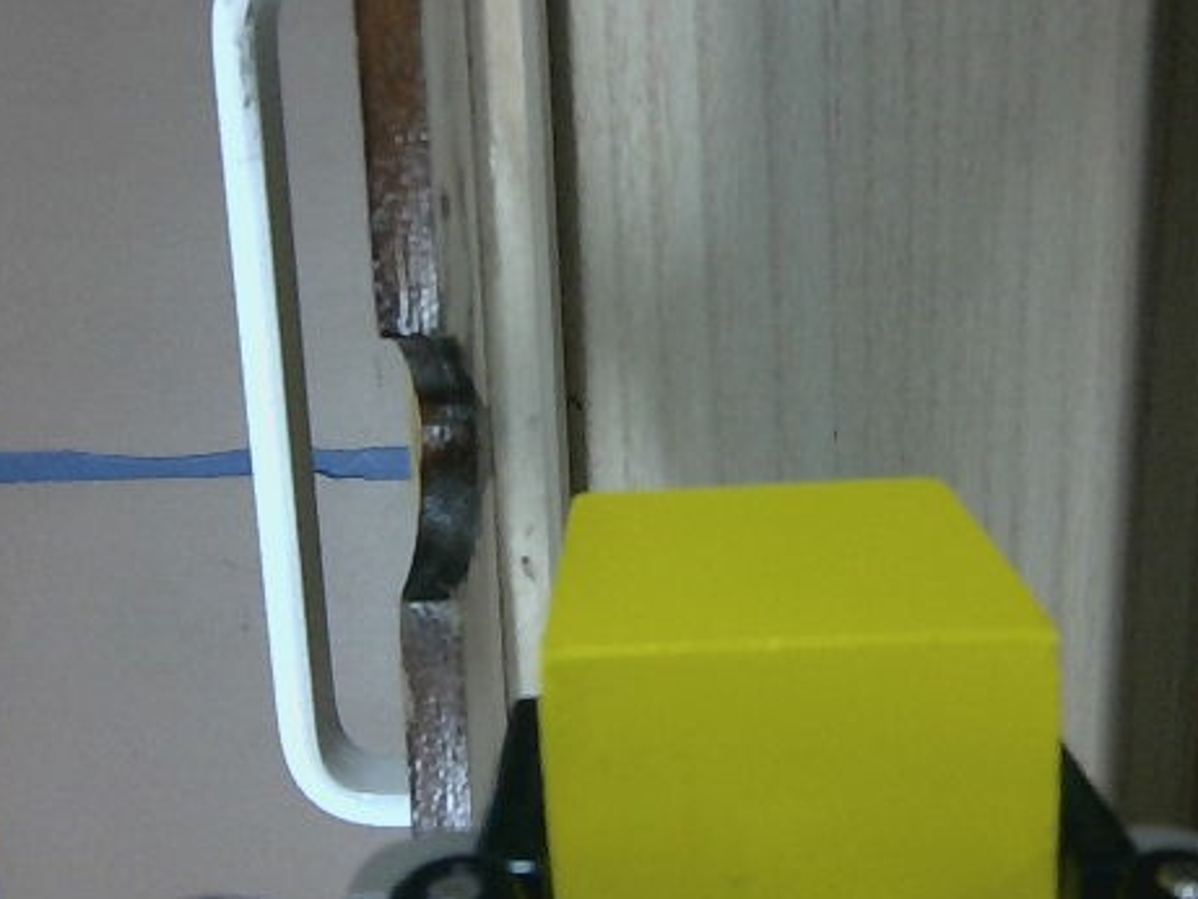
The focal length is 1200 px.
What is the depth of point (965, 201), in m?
0.239
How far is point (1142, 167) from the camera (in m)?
0.239
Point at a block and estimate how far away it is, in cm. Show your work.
Pixel: (799, 679)
Opposite edges: (541, 715), (1058, 715)
Apparent size = 1058 - 541 = 517 px
True size ≈ 4.9 cm
Depth = focal length × true size / apparent size = 1200 × 4.9 / 517 = 11.4 cm
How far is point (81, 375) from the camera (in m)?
0.370
